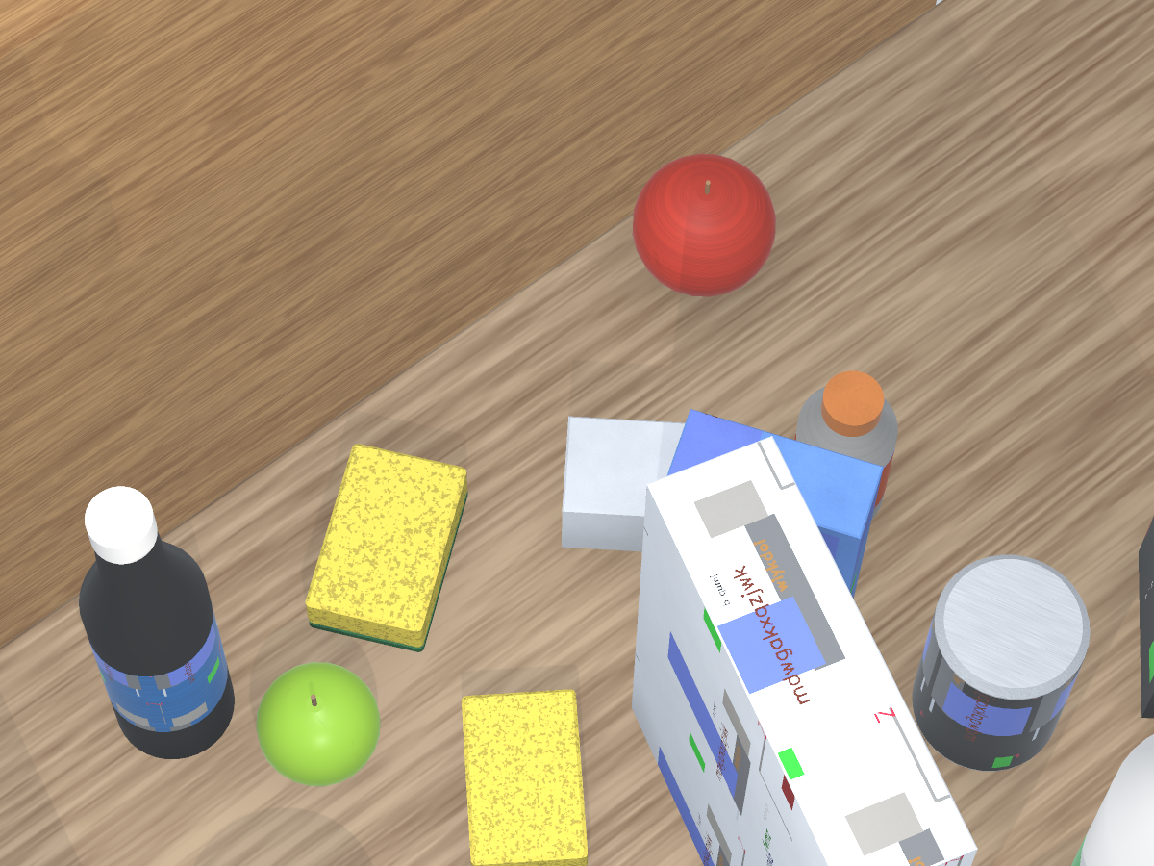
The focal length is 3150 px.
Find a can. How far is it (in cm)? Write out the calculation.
Location: (999, 662)
Edge pixels: (927, 639), (1071, 687)
Apparent size = √((1071 − 927)² + (687 − 639)²) = 152 px
True size ≈ 7.1 cm
Distance from the camera = focal length × true size ÷ apparent size = 3150 × 7.1 ÷ 152 = 147.1 cm
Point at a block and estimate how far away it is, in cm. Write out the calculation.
Location: (613, 479)
Edge pixels: (618, 550), (626, 419)
Apparent size = √((626 − 618)² + (550 − 419)²) = 131 px
True size ≈ 6.8 cm
Distance from the camera = focal length × true size ÷ apparent size = 3150 × 6.8 ÷ 131 = 163.5 cm
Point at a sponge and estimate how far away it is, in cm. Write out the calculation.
Location: (387, 547)
Edge pixels: (360, 638), (412, 456)
Apparent size = √((412 − 360)² + (638 − 456)²) = 189 px
True size ≈ 9.7 cm
Distance from the camera = focal length × true size ÷ apparent size = 3150 × 9.7 ÷ 189 = 161.7 cm
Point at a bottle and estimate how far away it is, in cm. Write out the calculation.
Location: (153, 631)
Edge pixels: (89, 642), (211, 602)
Apparent size = √((211 − 89)² + (642 − 602)²) = 128 px
True size ≈ 5.9 cm
Distance from the camera = focal length × true size ÷ apparent size = 3150 × 5.9 ÷ 128 = 145.2 cm
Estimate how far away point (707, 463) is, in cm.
134.8
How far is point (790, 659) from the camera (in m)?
1.310
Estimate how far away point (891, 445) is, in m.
1.570
